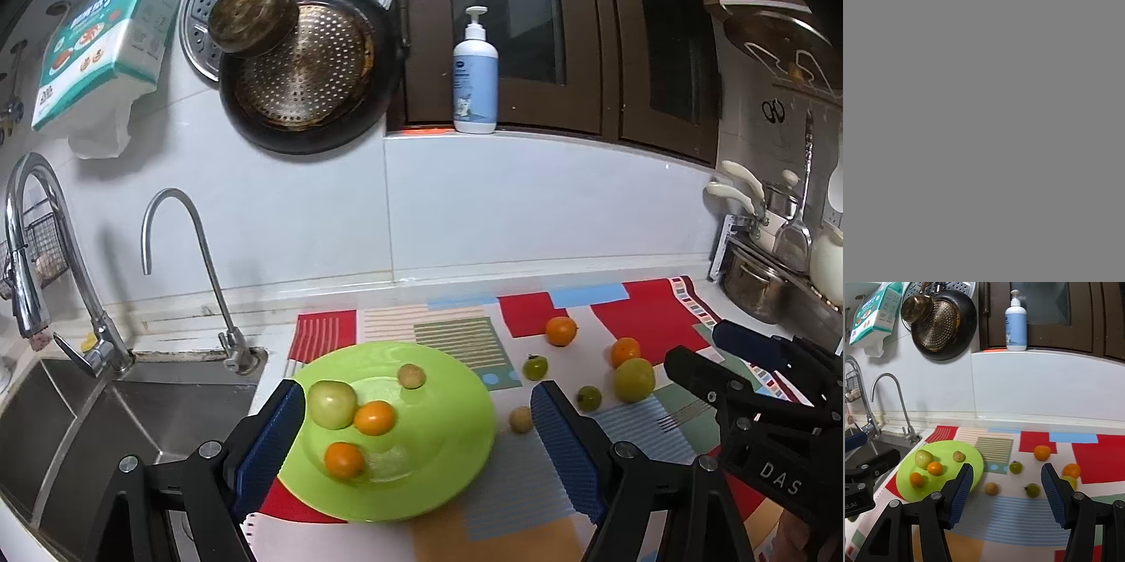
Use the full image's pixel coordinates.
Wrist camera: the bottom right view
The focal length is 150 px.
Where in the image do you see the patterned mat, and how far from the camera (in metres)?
(1103,458), 0.304 metres

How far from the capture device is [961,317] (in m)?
0.322

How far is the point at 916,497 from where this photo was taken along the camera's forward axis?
0.860 feet

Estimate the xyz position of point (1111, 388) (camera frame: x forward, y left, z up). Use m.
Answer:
(0.323, -0.368, 0.105)

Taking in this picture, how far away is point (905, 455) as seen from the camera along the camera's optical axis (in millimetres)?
455

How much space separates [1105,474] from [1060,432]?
19.2cm

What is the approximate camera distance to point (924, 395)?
0.522 m

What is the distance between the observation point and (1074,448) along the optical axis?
1.192 ft

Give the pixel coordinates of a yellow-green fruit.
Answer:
(1071, 481)

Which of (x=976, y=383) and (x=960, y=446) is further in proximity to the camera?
(x=976, y=383)

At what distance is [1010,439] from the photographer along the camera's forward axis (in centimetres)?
43.4

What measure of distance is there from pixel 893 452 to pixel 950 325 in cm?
35.3

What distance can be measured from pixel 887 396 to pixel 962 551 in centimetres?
65.9

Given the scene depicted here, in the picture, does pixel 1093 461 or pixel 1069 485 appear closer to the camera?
pixel 1069 485

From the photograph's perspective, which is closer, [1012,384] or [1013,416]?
[1012,384]

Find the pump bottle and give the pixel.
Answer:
[1016,325]

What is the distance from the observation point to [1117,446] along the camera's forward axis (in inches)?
12.63

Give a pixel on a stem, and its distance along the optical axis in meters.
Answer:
(1026,488), 0.259 meters

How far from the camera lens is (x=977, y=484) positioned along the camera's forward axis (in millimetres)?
303

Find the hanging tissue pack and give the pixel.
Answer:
(876, 314)

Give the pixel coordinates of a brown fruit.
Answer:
[991,488]

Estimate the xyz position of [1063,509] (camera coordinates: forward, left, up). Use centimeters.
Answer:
(6.0, -3.9, -4.6)

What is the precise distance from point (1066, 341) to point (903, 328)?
565mm
